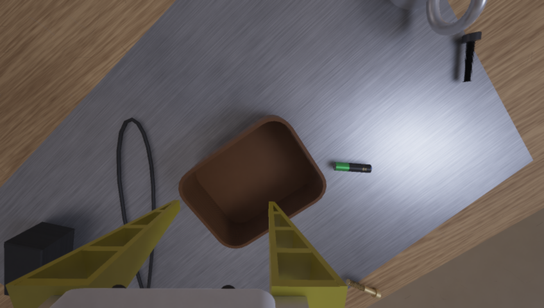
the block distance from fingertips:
23.8 cm.
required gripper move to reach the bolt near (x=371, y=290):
Right: 17.7 cm / down: 18.8 cm / forward: 9.4 cm.
